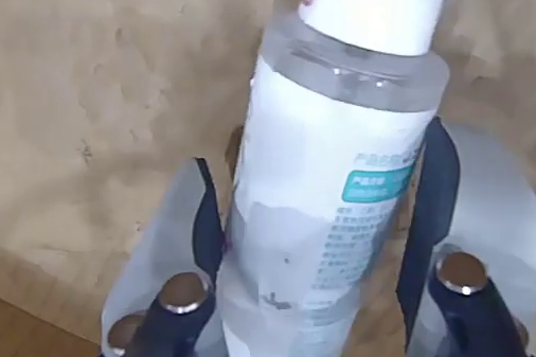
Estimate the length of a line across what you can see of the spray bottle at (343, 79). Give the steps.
Actual size: about 3.5 cm
Edges: (260, 48), (435, 114)
Apparent size = sqrt((435 - 260)^2 + (114 - 48)^2) = 187 px
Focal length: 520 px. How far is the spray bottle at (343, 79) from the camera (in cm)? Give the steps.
Distance = focal length * actual size / apparent size = 520 * 3.5 / 187 = 9.7 cm
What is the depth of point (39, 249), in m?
0.167
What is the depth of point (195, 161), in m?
0.117
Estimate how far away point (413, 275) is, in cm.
9.6
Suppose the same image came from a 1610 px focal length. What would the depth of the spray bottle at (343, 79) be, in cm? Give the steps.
Distance = focal length * actual size / apparent size = 1610 * 3.5 / 187 = 30.1 cm
